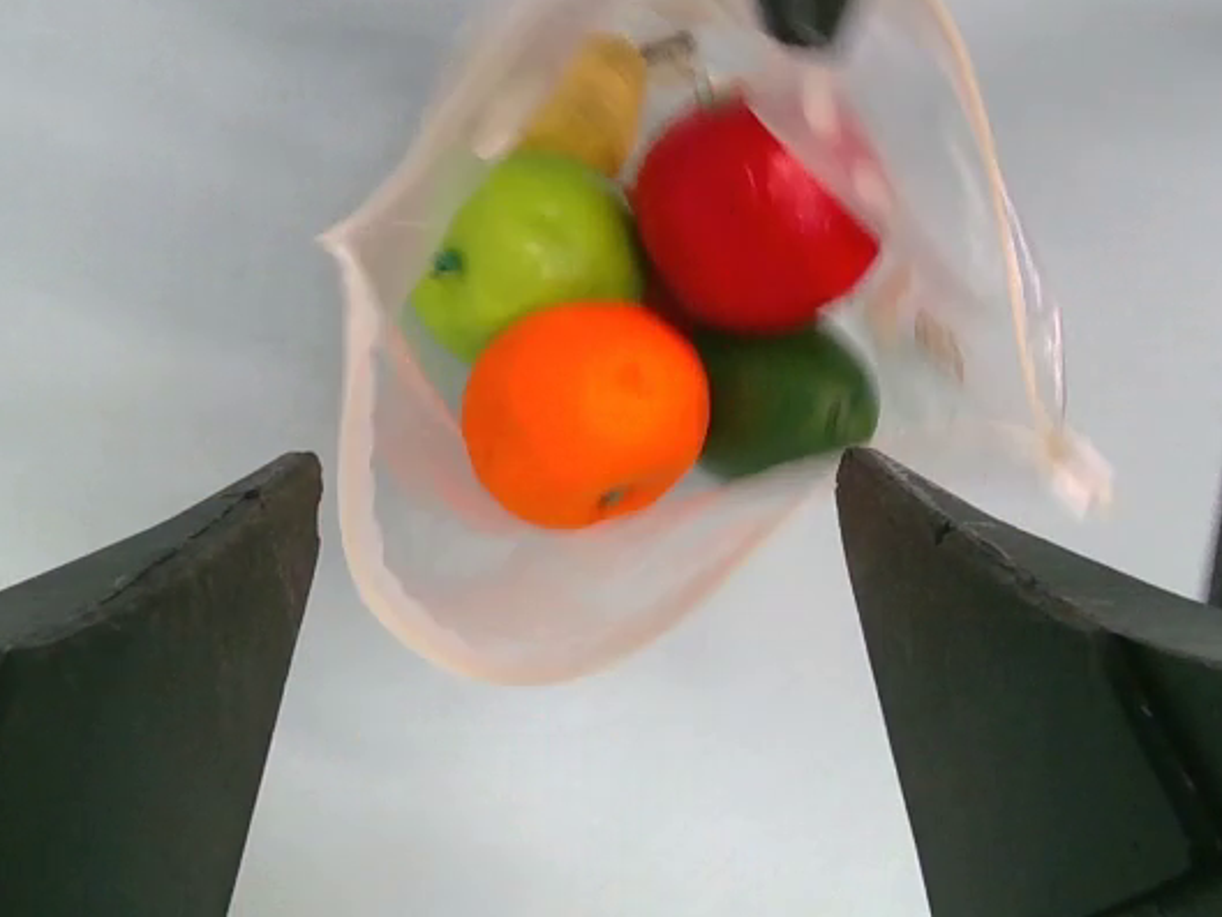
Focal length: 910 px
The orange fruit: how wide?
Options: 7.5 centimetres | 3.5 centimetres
7.5 centimetres
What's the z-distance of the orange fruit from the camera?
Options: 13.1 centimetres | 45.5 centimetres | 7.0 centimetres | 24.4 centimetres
24.4 centimetres
